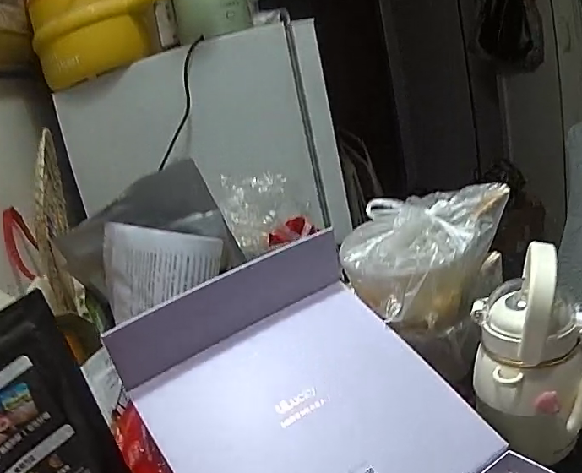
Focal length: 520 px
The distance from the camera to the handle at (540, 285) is 332 mm.
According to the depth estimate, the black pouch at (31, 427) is 300 mm from the camera.
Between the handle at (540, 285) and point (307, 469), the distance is 213 mm.
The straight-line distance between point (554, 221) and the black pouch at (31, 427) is 2288 mm.
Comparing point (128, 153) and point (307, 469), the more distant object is point (128, 153).
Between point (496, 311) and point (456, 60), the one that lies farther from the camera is point (456, 60).
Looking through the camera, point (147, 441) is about 408 mm away.
